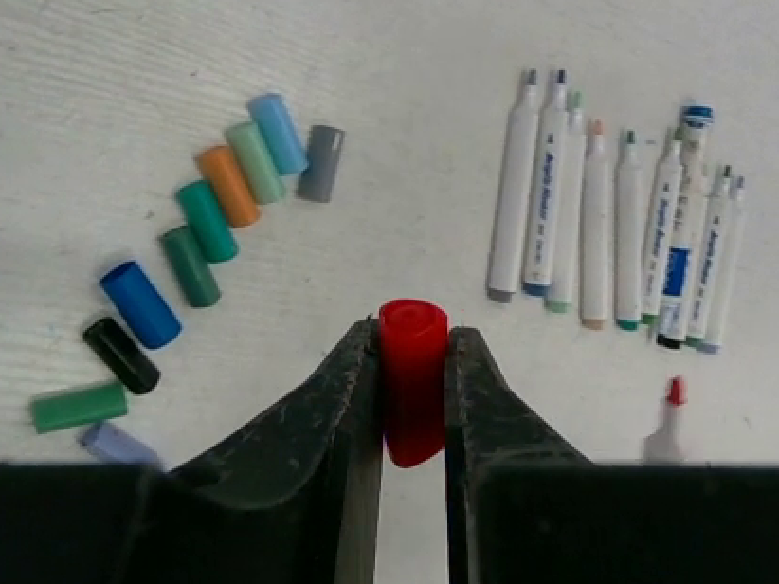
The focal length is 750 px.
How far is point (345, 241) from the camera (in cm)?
32.1
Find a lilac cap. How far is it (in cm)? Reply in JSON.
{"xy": [116, 444], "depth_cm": 27.6}
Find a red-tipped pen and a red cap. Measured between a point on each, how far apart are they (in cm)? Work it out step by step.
Red-tipped pen: at (670, 423), depth ~ 47.3 cm
Red cap: at (412, 376), depth ~ 12.9 cm
Gap in the image plane ~ 17.1 cm
Depth gap = 47.3 - 12.9 = 34.4 cm
Straight-line distance = sqrt(gap in the image plane**2 + depth gap**2) = sqrt(17.1**2 + 34.4**2) = 38.4 cm
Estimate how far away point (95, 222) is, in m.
0.264
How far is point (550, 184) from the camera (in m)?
0.367
